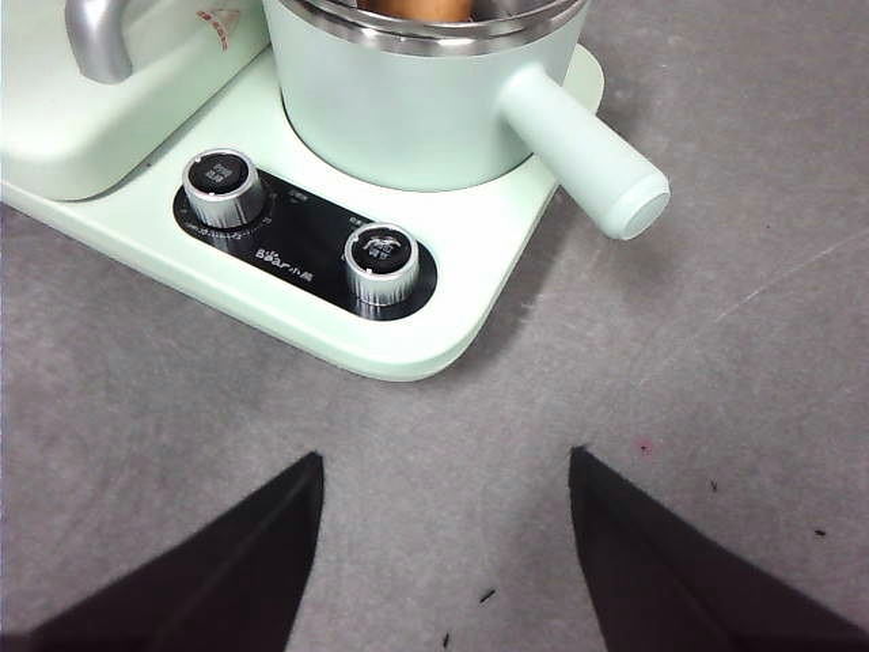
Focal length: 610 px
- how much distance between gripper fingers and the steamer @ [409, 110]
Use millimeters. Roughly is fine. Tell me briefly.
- 191 millimeters, roughly.
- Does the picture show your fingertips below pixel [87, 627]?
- No.
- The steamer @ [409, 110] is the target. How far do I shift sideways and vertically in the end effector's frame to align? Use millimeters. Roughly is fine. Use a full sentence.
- It's 16 millimeters left and 62 millimeters up in the gripper's frame.
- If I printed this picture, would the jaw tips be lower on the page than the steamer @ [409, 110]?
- Yes.
